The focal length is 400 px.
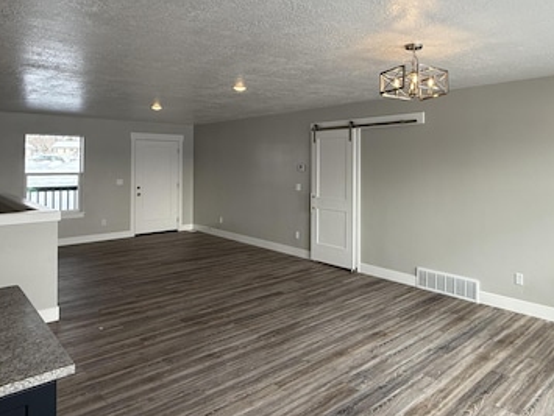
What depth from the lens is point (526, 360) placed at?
3.05 m

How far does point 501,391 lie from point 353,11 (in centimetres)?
268

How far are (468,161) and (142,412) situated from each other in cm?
368

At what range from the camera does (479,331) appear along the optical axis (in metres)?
3.62

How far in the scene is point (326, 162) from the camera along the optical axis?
598 cm

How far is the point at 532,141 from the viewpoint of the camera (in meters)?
3.61

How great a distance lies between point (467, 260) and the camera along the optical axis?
4325mm

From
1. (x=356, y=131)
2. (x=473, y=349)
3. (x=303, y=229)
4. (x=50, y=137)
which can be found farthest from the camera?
(x=50, y=137)

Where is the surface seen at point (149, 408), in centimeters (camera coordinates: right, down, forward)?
(-75, 122, 288)

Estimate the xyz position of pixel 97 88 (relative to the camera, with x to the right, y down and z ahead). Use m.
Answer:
(-1.95, -1.39, 4.82)

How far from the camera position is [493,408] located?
8.34 ft

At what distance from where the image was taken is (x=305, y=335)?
3786mm

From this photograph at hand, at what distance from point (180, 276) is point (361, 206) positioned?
2.63m

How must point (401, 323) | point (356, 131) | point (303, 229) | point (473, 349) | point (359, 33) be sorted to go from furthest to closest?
point (303, 229)
point (356, 131)
point (401, 323)
point (473, 349)
point (359, 33)

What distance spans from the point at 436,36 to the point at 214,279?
429cm

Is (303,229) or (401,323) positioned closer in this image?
(401,323)

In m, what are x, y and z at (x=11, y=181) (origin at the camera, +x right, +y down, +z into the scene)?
(-4.40, -0.55, 7.81)

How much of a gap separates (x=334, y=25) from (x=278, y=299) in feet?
10.8

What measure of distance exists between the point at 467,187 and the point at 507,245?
743 mm

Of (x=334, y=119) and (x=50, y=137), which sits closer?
(x=334, y=119)

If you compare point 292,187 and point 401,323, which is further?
point 292,187

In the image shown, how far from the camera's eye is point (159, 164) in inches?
356

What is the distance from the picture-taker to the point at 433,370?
304 cm
